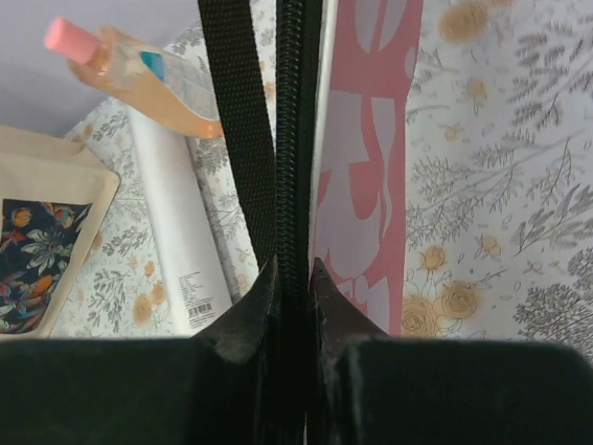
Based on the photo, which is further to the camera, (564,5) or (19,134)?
(19,134)

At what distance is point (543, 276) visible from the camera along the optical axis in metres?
0.295

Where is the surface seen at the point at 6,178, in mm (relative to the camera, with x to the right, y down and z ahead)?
(-359, -55, 503)

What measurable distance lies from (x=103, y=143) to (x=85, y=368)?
2.344ft

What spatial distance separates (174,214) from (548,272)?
355 millimetres

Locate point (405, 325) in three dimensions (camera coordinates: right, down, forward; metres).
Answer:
(0.092, 0.087, 0.347)

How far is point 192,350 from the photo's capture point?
3.9 centimetres

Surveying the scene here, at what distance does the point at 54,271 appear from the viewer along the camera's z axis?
0.612m

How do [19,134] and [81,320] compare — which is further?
[81,320]

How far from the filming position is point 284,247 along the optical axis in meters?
0.108

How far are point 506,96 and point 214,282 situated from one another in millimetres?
318

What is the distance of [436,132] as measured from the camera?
35.5cm

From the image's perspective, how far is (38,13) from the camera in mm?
515

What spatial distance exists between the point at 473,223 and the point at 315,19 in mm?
274

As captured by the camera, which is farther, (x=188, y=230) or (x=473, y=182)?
(x=188, y=230)

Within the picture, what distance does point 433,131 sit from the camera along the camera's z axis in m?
0.357

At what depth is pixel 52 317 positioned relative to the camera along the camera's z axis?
65.7 cm

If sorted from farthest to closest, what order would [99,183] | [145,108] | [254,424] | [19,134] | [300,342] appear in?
1. [99,183]
2. [19,134]
3. [145,108]
4. [300,342]
5. [254,424]

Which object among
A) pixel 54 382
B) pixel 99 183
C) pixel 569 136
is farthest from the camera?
pixel 99 183

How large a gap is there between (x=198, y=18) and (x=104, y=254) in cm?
37.4

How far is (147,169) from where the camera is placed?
0.480 metres

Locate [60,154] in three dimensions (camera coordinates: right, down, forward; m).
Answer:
(-0.336, -0.097, 0.576)

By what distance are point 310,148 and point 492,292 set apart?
266 mm
